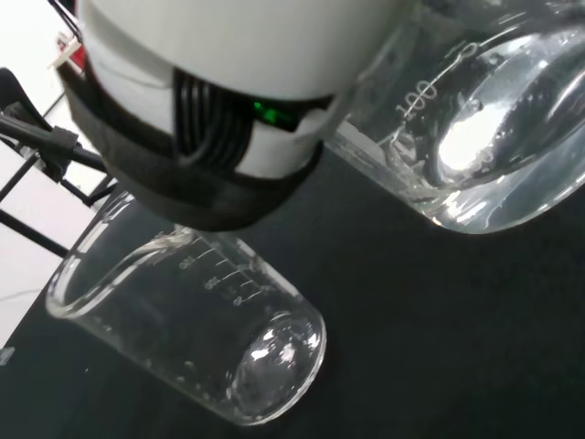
Query: Relative to the spot at pixel <121, 248>, how far back does the spot at pixel <47, 364> sit? No need to be exact.
Result: 19 centimeters
Query: How far are the spot at pixel <552, 340> and the spot at pixel <39, 327> from each other? No need to be exact.
Result: 45 centimeters
Query: Of the spot at pixel <408, 239> and the spot at pixel <39, 327>, which lies nearer to the camera?
Result: the spot at pixel <408, 239>
Query: Of the spot at pixel <351, 189> and the spot at pixel <552, 340>, is the latter farther from the camera? (yes/no)
Result: no
Query: Give the depth of the spot at pixel <375, 314> relative to the camera. No need to be exact.
Result: 23 centimeters
Query: How much is the distance from the spot at pixel <47, 364> to the spot at pixel <408, 239>? No need to be exact.
Result: 31 centimeters
Query: What's the straight distance from the spot at pixel <121, 248> over to the spot at pixel <375, 314>? No need to be exact.
Result: 11 centimeters
